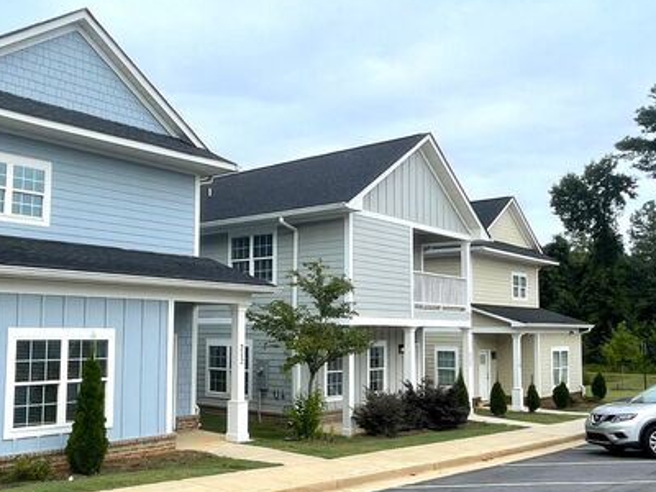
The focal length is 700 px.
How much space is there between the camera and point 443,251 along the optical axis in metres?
28.3

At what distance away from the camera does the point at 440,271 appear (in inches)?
1149

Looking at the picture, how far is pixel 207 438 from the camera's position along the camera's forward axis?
16.1 m

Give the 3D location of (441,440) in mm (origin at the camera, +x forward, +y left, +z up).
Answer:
(17369, -2813, -4821)

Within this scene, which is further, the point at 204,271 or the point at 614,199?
the point at 614,199

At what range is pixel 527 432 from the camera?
19.8 meters

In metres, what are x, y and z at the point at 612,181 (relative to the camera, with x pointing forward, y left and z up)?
(71.65, -27.99, 6.32)

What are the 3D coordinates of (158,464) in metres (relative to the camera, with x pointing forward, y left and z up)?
(12.55, 3.12, -4.03)

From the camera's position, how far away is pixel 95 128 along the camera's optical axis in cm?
1447

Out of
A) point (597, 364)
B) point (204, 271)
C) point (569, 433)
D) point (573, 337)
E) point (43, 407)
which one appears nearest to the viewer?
point (43, 407)

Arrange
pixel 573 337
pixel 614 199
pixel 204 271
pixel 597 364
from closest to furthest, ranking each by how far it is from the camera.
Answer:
1. pixel 204 271
2. pixel 573 337
3. pixel 597 364
4. pixel 614 199

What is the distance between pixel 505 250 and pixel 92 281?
22.1m

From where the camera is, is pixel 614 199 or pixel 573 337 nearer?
pixel 573 337

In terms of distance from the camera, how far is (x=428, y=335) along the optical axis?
27179 mm

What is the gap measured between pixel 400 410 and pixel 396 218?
596 centimetres

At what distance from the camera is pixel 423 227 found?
74.3ft

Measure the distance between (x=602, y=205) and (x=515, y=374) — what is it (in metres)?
47.7

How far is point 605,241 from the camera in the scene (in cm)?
6945

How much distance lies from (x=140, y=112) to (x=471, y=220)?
41.6 ft

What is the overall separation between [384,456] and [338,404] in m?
6.79

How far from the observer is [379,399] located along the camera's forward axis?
18.5 metres

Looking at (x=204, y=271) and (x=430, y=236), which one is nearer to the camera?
(x=204, y=271)

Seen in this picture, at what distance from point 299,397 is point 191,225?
536 cm
